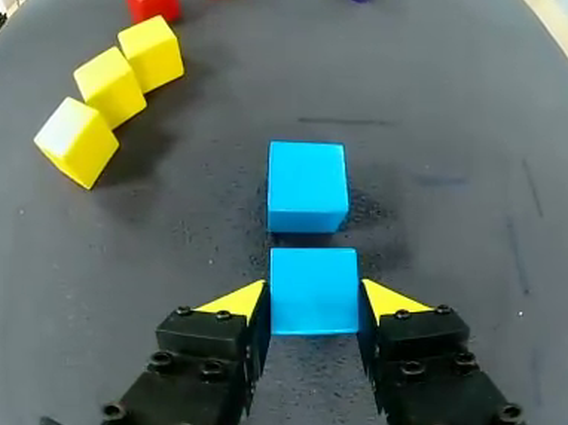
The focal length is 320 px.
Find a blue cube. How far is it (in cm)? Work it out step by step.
Pixel: (312, 290)
Edges: (269, 292), (359, 292)
Size in pixels = 359 − 269 = 90 px
Real size ≈ 2.9 cm
Distance from the camera = focal length × real size ÷ size in pixels = 320 × 2.9 ÷ 90 = 10.3 cm
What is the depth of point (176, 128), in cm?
15.5
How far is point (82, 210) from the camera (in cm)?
12.4
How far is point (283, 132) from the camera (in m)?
0.16
